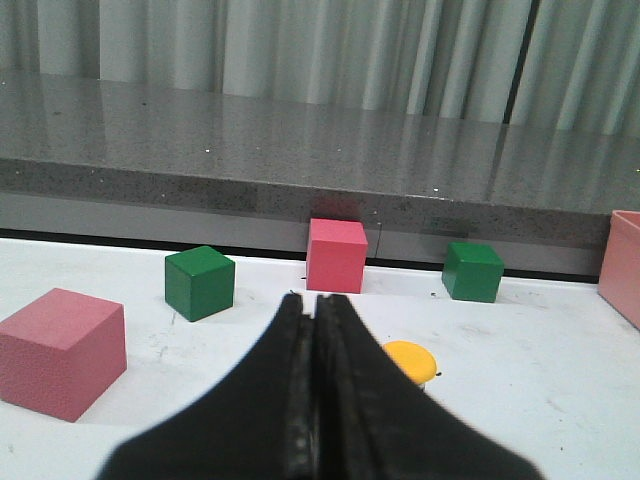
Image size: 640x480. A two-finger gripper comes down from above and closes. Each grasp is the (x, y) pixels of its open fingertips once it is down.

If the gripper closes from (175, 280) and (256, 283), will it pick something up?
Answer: No

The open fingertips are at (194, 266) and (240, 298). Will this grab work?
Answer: Yes

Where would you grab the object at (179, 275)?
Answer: [[161, 281], [240, 292]]

